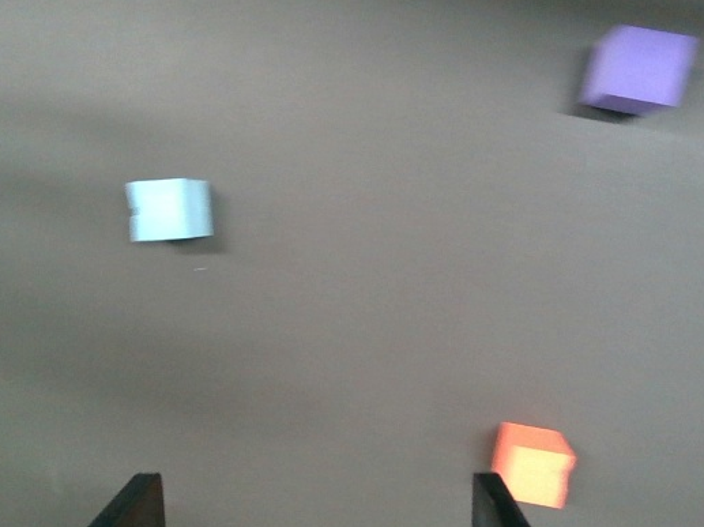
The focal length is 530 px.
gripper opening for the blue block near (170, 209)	8 cm.
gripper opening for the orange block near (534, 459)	8 cm.
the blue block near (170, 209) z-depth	56 cm.
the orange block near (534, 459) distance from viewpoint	56 cm.
